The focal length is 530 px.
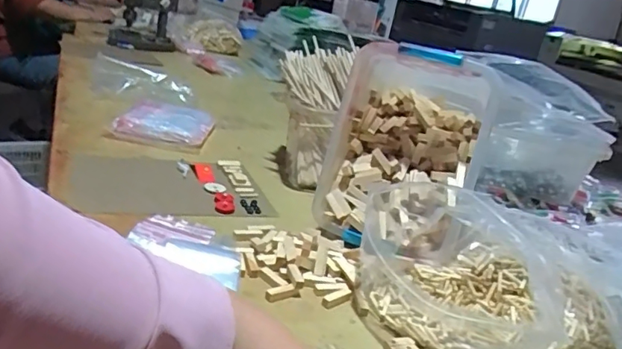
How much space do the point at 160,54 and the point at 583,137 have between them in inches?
49.56

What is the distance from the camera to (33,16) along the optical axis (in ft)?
5.543

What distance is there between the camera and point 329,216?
2.357 ft

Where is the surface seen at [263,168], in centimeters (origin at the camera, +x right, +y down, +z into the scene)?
(-8.6, -1.1, 94.5)

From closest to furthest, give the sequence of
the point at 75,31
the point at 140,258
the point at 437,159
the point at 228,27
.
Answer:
the point at 140,258 < the point at 437,159 < the point at 75,31 < the point at 228,27

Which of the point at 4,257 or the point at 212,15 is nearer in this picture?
the point at 4,257

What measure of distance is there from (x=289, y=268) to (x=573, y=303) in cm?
33.8

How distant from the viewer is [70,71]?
4.062 ft

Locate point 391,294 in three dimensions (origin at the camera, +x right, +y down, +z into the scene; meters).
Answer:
(0.093, 0.139, 0.606)

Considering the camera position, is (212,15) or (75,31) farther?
(212,15)

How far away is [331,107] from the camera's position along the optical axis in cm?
88.5

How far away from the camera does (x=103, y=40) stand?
1.660 metres

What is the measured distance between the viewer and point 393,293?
1.997ft

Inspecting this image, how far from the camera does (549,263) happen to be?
65.0cm

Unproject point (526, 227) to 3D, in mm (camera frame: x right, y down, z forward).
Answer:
(275, 68, 673)

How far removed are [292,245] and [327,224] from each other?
8.0cm

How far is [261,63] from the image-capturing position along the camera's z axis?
1.768 metres

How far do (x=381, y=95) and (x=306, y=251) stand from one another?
0.869ft

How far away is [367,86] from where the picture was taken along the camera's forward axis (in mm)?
759

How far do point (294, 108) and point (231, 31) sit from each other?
1138mm

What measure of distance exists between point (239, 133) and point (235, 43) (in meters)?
0.901

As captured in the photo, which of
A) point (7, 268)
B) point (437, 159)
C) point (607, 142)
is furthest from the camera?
point (607, 142)
